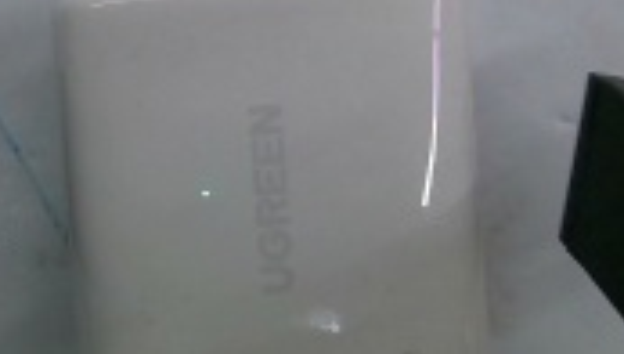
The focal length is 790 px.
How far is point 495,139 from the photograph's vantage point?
0.115 meters

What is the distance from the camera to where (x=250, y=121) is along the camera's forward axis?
84 mm

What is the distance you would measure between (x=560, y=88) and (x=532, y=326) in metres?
0.034

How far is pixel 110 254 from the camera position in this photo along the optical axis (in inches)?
3.33

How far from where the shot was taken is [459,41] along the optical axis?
88 mm

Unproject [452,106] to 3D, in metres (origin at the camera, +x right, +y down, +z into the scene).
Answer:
(0.015, -0.008, 0.087)

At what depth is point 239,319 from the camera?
8.6 centimetres

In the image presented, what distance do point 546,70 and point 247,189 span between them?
5.3 centimetres

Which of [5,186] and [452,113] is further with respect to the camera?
[5,186]

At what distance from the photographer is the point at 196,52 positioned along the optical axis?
0.083 m

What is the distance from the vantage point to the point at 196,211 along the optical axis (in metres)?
0.085

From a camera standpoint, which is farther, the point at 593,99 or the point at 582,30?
the point at 582,30

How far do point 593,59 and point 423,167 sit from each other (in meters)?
0.043

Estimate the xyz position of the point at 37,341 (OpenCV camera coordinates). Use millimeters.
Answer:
(-40, 24, 112)

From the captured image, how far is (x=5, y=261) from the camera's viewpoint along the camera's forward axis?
11.1 centimetres

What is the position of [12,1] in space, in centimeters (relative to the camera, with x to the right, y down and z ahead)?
(-4.3, -2.5, 10.7)

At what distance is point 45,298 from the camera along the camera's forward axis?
0.112 meters

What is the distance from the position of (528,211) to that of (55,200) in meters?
0.068
